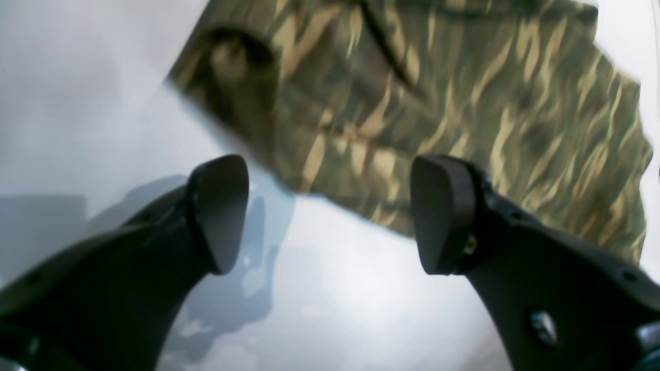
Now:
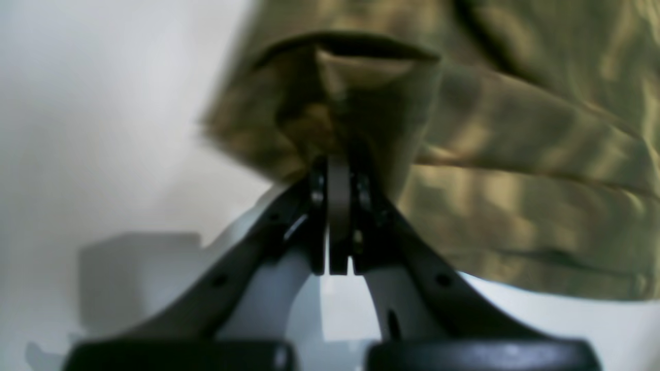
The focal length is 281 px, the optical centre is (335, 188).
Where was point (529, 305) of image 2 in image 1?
[407, 246]
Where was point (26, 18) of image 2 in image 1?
out of view
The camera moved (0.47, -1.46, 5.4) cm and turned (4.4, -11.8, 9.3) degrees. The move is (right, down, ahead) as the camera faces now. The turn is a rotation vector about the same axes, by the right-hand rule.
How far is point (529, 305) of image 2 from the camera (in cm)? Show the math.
Same point in image 1: (407, 246)
Lens distortion: small
Corrected for the turn = (407, 246) rotated by (-4.4, 11.8, -9.3) degrees = (486, 256)
Parallax in y = 256 − 305 = -49 px
Pixels from centre = 256 − 188 = 68 px
Depth = (focal length × move down − pixels from centre × move ahead) ÷ parallax = (281 × (-1.46) − 68 × 5.4) ÷ (-49) = (-410.26 − 367.2) ÷ (-49) = -777.46 ÷ (-49) = 15.9 cm
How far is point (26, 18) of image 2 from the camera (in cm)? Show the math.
Same point in image 1: out of view, so can't triangulate
Depth ≈ 11.0 cm
